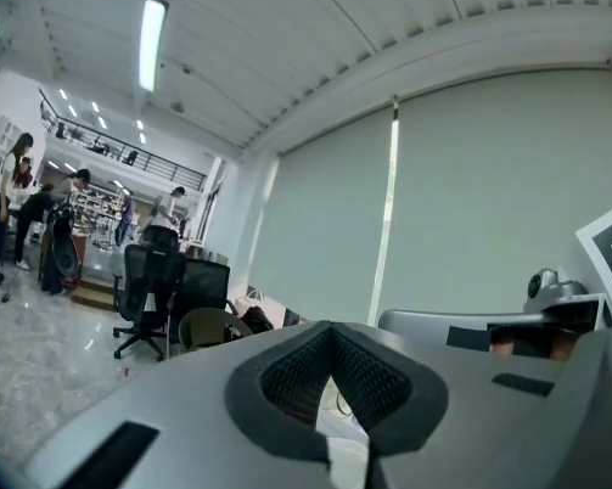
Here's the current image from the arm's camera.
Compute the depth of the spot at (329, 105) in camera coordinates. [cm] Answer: 147.0 cm
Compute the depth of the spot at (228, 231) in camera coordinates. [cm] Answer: 265.4 cm
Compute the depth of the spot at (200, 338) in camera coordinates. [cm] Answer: 119.2 cm
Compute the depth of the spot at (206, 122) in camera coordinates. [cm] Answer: 233.8 cm
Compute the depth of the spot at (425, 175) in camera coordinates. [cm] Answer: 88.7 cm
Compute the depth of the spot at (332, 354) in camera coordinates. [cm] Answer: 10.0 cm
